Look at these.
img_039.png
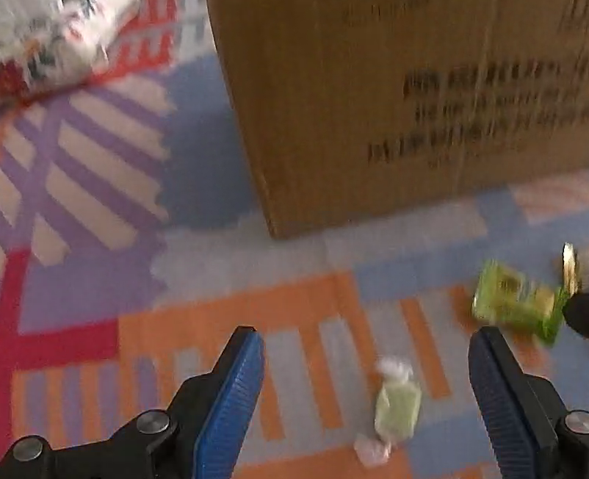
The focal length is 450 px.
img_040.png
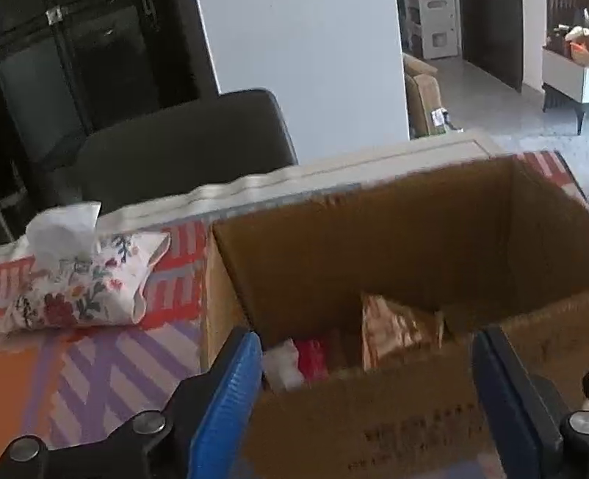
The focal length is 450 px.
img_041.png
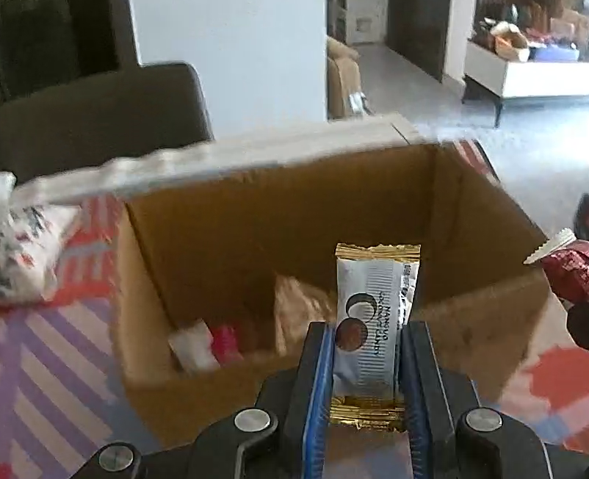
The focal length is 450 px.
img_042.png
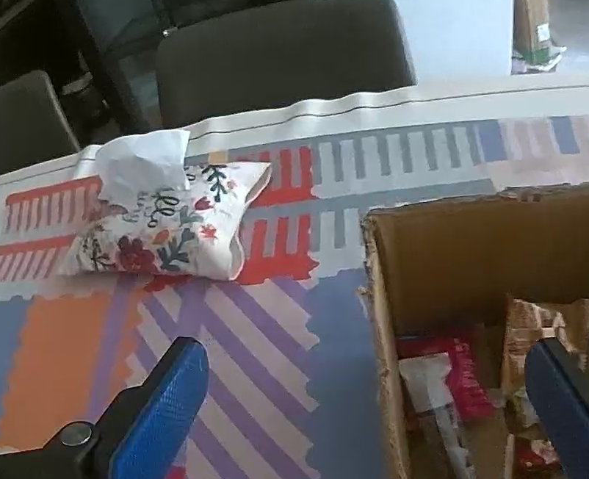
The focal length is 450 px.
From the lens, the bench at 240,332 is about 37.6 centimeters away.
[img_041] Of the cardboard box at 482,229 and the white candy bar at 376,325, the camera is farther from the cardboard box.
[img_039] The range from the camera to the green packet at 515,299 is 18.9 centimeters.
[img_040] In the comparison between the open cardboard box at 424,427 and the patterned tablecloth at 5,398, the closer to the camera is the open cardboard box.
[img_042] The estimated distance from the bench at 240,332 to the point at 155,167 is 16.5 centimeters.
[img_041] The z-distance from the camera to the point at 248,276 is 34.3 centimeters.
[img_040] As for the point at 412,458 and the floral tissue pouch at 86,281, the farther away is the floral tissue pouch at 86,281.
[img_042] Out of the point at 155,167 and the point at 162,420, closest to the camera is the point at 162,420.
